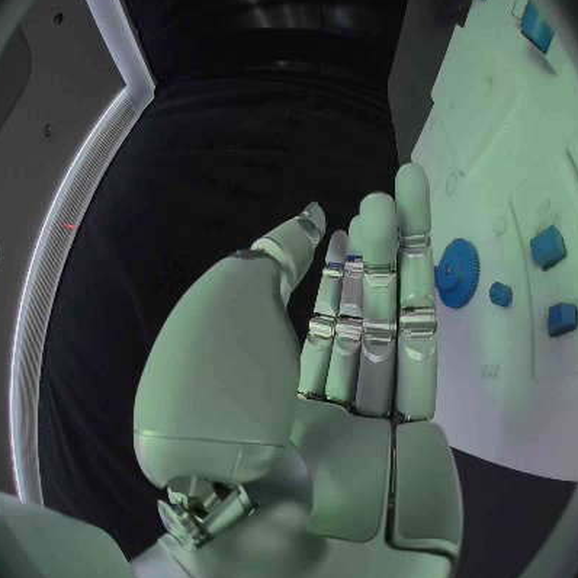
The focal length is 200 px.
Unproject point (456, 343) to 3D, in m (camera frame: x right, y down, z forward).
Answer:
(0.182, 0.048, 0.167)

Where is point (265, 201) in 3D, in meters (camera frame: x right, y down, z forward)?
(-0.096, -0.281, 0.762)

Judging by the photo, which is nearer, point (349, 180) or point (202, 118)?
point (349, 180)

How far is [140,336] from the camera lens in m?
0.689

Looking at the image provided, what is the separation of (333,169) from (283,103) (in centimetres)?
48.7

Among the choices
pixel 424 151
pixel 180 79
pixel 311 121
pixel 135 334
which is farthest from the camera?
pixel 180 79

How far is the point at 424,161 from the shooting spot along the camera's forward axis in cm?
26.0

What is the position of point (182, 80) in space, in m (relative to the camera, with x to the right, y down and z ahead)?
(-0.914, -1.432, 1.186)

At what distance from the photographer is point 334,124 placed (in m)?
0.836

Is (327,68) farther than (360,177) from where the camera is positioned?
Yes

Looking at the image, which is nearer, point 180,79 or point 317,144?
point 317,144

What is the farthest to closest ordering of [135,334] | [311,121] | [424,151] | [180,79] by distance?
[180,79] > [311,121] > [135,334] > [424,151]

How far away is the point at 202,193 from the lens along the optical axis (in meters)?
0.817

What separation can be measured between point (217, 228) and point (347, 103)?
0.873m

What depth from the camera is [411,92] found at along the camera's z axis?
0.286 m

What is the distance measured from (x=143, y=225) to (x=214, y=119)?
0.632 m

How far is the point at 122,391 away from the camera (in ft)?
2.088

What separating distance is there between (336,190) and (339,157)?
15.7 centimetres

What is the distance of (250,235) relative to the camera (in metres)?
0.730

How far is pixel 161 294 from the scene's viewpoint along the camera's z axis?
723mm

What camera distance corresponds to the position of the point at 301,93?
924 millimetres

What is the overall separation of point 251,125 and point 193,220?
506mm

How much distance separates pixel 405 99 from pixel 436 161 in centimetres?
20.9
